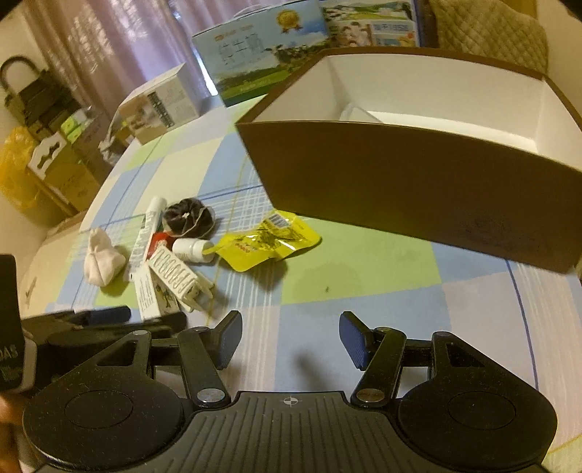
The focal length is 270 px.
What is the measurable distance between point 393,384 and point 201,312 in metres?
0.239

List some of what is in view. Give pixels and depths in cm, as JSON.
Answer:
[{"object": "brown box", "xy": [418, 182], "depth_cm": 19.0}, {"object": "checked tabletop", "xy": [364, 269], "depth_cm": 24.5}]

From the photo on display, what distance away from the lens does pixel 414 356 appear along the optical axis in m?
0.083

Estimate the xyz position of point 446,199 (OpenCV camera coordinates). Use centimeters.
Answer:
(12.4, -4.2, 18.9)

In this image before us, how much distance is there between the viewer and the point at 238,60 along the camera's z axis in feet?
1.560

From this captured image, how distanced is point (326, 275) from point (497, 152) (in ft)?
0.595

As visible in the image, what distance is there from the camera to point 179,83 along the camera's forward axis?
501 mm

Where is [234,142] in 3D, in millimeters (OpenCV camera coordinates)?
(-99, -198, 454)

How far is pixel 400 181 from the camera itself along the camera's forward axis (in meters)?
0.199

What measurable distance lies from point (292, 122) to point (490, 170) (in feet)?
0.503

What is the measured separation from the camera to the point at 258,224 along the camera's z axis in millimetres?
320

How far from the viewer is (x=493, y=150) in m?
0.132

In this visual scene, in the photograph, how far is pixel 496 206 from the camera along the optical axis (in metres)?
0.165

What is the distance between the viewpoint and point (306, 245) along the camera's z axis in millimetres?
276

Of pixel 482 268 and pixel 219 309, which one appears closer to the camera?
pixel 482 268

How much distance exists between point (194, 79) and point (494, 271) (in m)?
0.762

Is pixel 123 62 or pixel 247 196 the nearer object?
pixel 247 196

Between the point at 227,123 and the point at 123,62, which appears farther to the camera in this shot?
the point at 123,62
